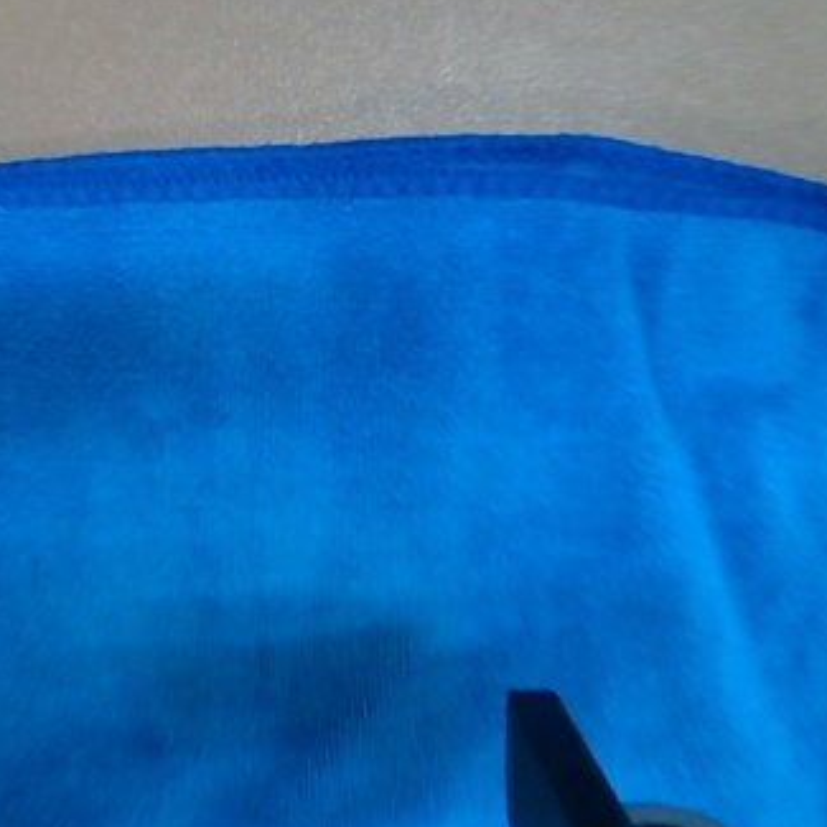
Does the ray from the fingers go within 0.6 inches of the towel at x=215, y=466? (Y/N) N
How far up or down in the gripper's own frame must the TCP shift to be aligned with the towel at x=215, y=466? up by 1.5 inches
